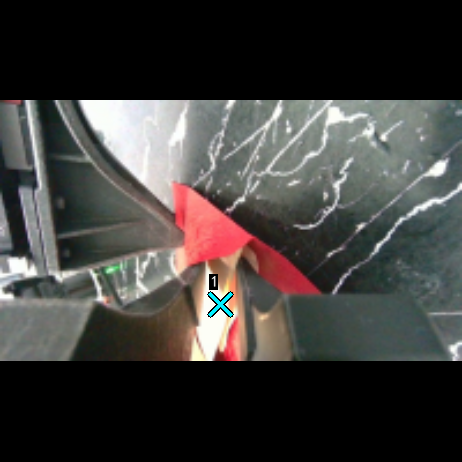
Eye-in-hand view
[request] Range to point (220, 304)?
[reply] 5.5 inches
